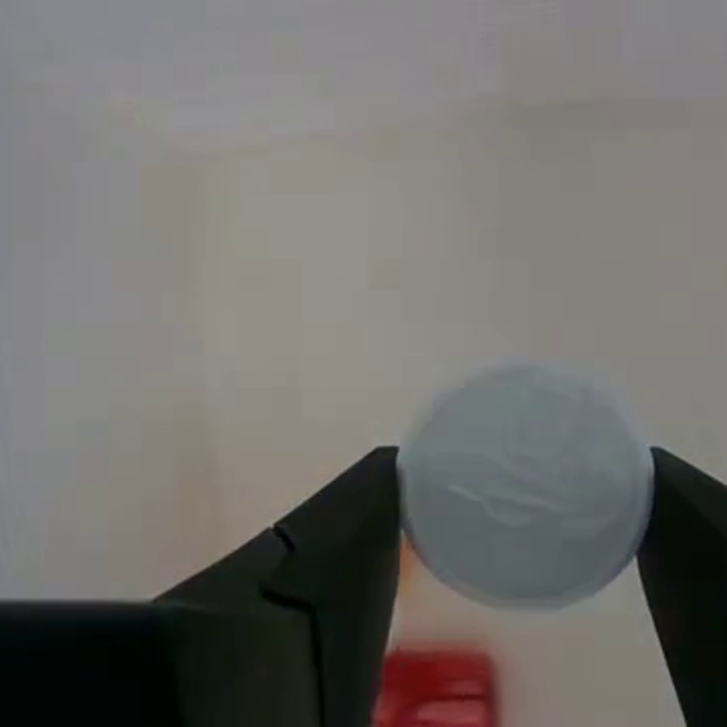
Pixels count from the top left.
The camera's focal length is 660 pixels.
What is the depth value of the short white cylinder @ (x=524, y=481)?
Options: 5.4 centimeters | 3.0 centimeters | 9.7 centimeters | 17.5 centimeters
9.7 centimeters
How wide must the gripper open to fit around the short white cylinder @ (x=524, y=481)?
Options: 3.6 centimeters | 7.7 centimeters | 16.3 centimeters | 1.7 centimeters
3.6 centimeters
